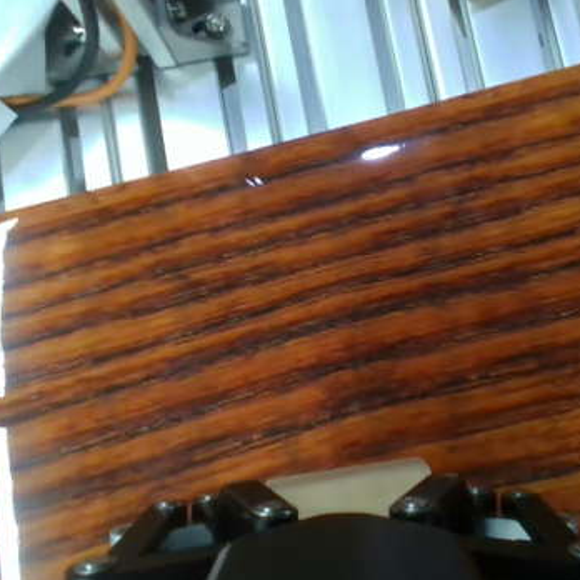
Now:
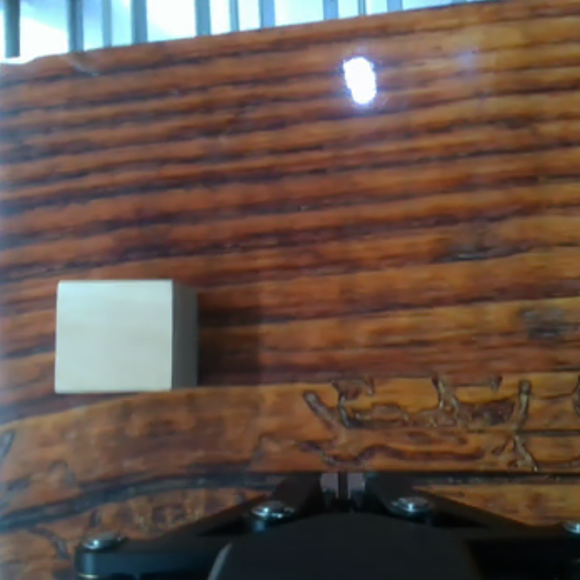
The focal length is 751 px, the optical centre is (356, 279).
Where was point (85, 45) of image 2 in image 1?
[250, 144]
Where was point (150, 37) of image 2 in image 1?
[331, 123]
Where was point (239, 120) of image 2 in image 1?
[460, 212]
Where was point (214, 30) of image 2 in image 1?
[409, 104]
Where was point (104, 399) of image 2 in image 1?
out of view
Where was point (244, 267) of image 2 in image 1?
[500, 403]
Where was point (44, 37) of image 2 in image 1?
[195, 141]
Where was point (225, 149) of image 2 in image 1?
[449, 251]
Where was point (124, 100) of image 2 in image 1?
[309, 207]
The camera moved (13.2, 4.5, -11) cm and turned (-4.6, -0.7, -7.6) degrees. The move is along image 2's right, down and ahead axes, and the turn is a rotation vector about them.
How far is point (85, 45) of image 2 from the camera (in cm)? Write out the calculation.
Same point in image 1: (250, 144)
Lens distortion: small
Without the rotation = (250, 144) rotated by (4.6, 0.7, 7.6) degrees = (281, 69)
Disparity in x = 281 - 85 = 196 px
Pixels from centre = 281 - 356 = -75 px
Depth = (focal length * move right - pixels from centre * move ahead) / disparity = (751 * 13.2 - (-75) * (-11)) / 196 = (9913.2 - 825) / 196 = 9088.2 / 196 = 46.4 cm
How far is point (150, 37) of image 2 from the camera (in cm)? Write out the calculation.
Same point in image 1: (331, 123)
Lens distortion: small
Without the rotation = (331, 123) rotated by (4.6, 0.7, 7.6) degrees = (365, 58)
Disparity in x = 365 - 150 = 215 px
Pixels from centre = 365 - 356 = 9 px
Depth = (focal length * move right - pixels from centre * move ahead) / disparity = (751 * 13.2 - 9 * (-11)) / 215 = (9913.2 - (-99)) / 215 = 10012.2 / 215 = 46.6 cm
